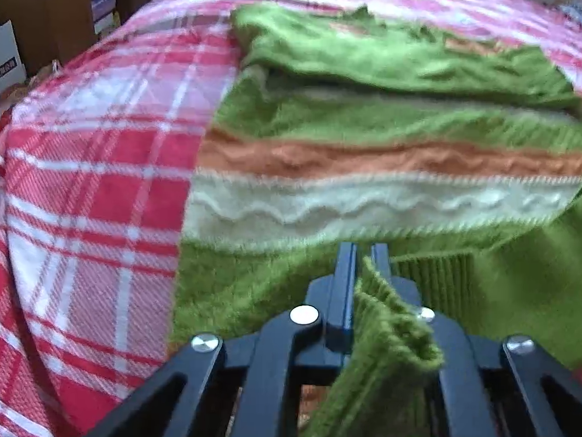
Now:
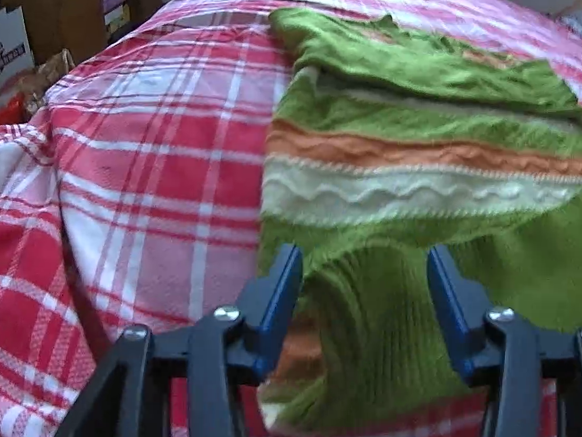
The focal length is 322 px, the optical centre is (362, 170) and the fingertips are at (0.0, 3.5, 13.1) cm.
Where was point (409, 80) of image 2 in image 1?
[374, 74]
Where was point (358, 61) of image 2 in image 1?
[314, 56]
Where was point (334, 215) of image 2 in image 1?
[265, 239]
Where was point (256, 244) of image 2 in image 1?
[175, 273]
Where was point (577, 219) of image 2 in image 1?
[573, 231]
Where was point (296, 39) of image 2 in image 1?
[249, 37]
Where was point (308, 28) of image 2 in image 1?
[261, 25]
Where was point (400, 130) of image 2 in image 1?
[358, 132]
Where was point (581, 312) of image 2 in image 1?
[573, 348]
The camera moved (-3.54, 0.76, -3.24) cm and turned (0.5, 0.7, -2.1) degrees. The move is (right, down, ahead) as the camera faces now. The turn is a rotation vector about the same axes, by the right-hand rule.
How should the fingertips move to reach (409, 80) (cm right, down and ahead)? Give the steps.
Match in image 1: (374, 74)
Lens distortion: small
Without the rotation = (374, 74) rotated by (-0.5, -0.7, 2.1) degrees = (373, 78)
Disparity in x = 373 - 409 = -36 px
Pixels from centre = 373 - 362 = 11 px
Depth = (focal length * move right - pixels from centre * move ahead) / disparity = (322 * (-3.54) - 11 * (-3.24)) / (-36) = (-1139.88 - (-35.64)) / (-36) = -1104.24 / (-36) = 30.7 cm
Right of the camera ~ 4.7 cm
Down from the camera ~ -8.9 cm
Offset = (right, down, depth) - fingertips = (4.7, -8.9, 30.7) - (0.0, 3.5, 13.1) = (4.7, -12.4, 17.6) cm
Between the fingers? no
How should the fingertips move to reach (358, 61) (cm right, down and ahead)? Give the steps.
Match in image 1: (314, 56)
Lens distortion: small
Without the rotation = (314, 56) rotated by (-0.5, -0.7, 2.1) degrees = (314, 57)
Disparity in x = 314 - 358 = -44 px
Pixels from centre = 314 - 362 = -48 px
Depth = (focal length * move right - pixels from centre * move ahead) / disparity = (322 * (-3.54) - (-48) * (-3.24)) / (-44) = (-1139.88 - 155.52) / (-44) = -1295.4 / (-44) = 29.4 cm
Right of the camera ~ -0.3 cm
Down from the camera ~ -10.5 cm
Offset = (right, down, depth) - fingertips = (-0.3, -10.5, 29.4) - (0.0, 3.5, 13.1) = (-0.3, -14.0, 16.3) cm
Between the fingers? no
